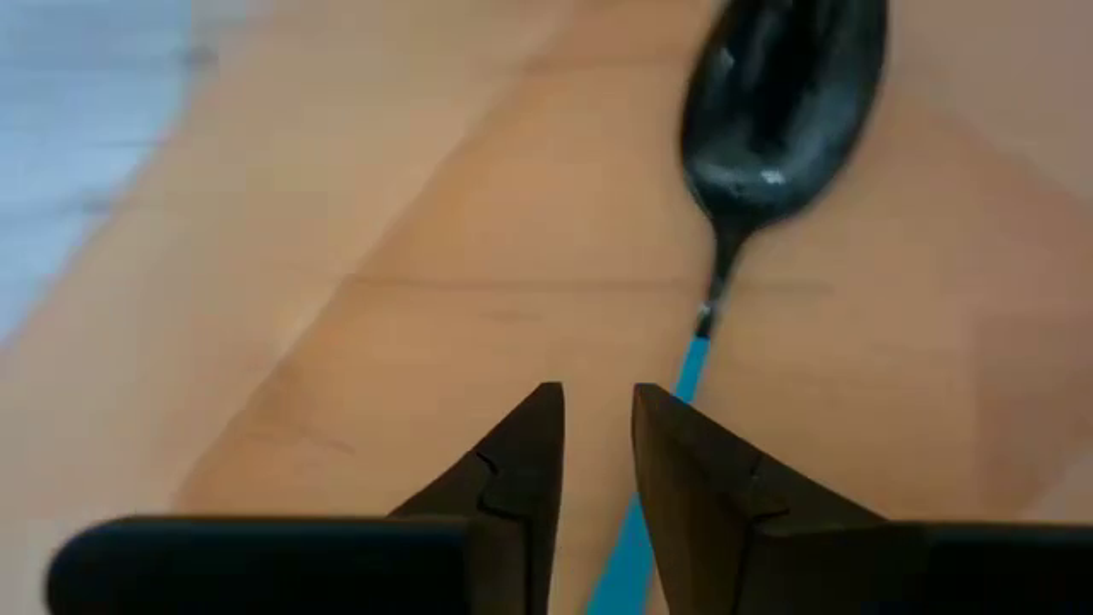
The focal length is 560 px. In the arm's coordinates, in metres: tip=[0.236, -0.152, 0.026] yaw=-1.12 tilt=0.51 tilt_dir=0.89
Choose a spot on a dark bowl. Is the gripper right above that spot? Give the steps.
Dark bowl: pixel (777, 86)
Going straight down, the gripper lands at: (621, 395)
Offset right in the picture ≈ 0.038 m
Offset up in the picture ≈ 0.072 m
Picture right, in the arm's axes = (cos(yaw), sin(yaw)) = (cos(-1.12), sin(-1.12)) = (0.436, -0.900)
Picture up, in the arm's axes = (-sin(yaw), cos(yaw)) = (0.900, 0.436)
Move = offset right · picture right + offset up · picture up = 0.038 · (0.436, -0.900) + 0.072 · (0.900, 0.436) = (0.081, -0.003) m
Target = tip + move = (0.236, -0.152) + (0.081, -0.003) = (0.317, -0.155) m
Distance to move = √(0.081² + (-0.003)²) = 0.081 m
Lined up (within 0.02 m)? 0.081 ≥ 0.02, so no
